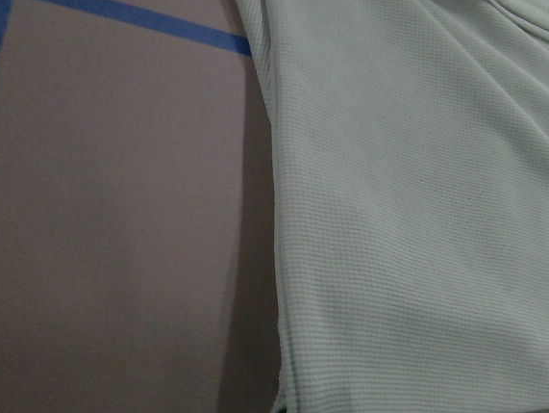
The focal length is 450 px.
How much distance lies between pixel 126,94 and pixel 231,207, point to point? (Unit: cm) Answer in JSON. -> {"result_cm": 6}
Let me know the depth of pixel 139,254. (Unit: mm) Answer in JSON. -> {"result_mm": 170}
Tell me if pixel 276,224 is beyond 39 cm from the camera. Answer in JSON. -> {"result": false}
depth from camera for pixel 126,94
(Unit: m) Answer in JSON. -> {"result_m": 0.19}
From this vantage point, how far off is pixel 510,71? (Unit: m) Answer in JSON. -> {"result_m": 0.29}
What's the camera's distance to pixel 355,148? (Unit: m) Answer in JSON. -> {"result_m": 0.22}
